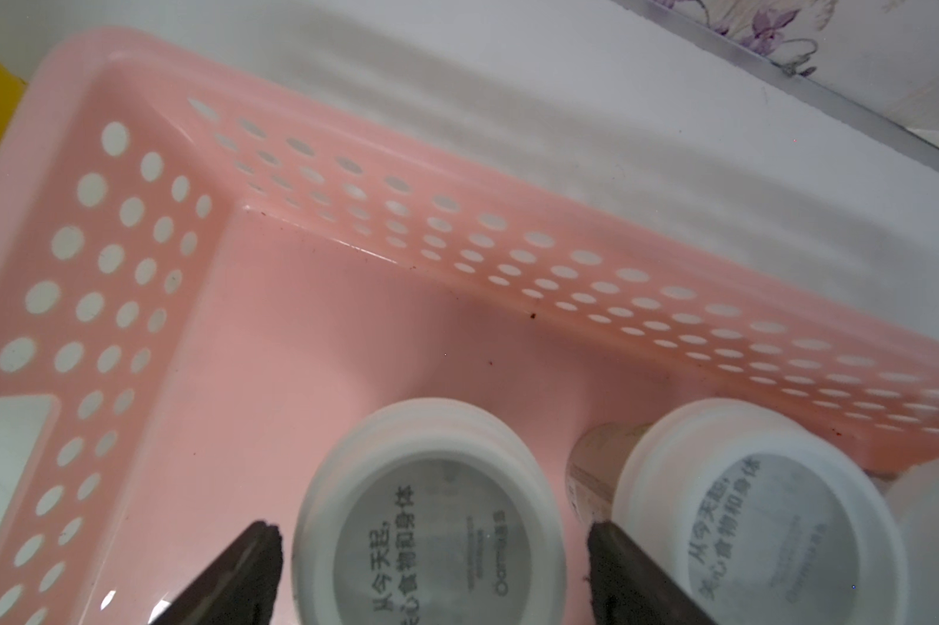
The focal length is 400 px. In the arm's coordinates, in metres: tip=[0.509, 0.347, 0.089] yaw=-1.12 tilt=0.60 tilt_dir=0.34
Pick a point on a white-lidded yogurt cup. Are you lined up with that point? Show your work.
White-lidded yogurt cup: at (426, 555)
Where the gripper would land if lowered straight down: (423, 544)
Gap right in the image ≈ 0.000 m
Gap up in the image ≈ 0.000 m
Image right, in the arm's axes = (cos(yaw), sin(yaw)) = (cos(-1.12), sin(-1.12)) = (0.436, -0.900)
Image up, in the arm's axes = (-sin(yaw), cos(yaw)) = (0.900, 0.436)
Move = gap right * image right + gap up * image up = 0.000 * (0.436, -0.900) + 0.000 * (0.900, 0.436) = (0.000, 0.000) m
Target = tip + move = (0.509, 0.347) + (0.000, 0.000) = (0.509, 0.347) m
Length of the move = sqrt(0.000^2 + 0.000^2) = 0.000 m
Lined up (within 0.02 m)? 0.000 < 0.02, so yes
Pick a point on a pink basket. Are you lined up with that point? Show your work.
Pink basket: at (113, 261)
Where the gripper would land if lowered straight down: (423, 544)
Gap right in the image ≈ -0.098 m
Gap up in the image ≈ 0.071 m
Image right, in the arm's axes = (cos(yaw), sin(yaw)) = (cos(-1.12), sin(-1.12)) = (0.436, -0.900)
Image up, in the arm's axes = (-sin(yaw), cos(yaw)) = (0.900, 0.436)
Move = gap right * image right + gap up * image up = -0.098 * (0.436, -0.900) + 0.071 * (0.900, 0.436) = (0.021, 0.119) m
Target = tip + move = (0.509, 0.347) + (0.021, 0.119) = (0.530, 0.466) m
Length of the move = sqrt(0.021^2 + 0.119^2) = 0.121 m
Lined up (within 0.02 m)? 0.121 >= 0.02, so no
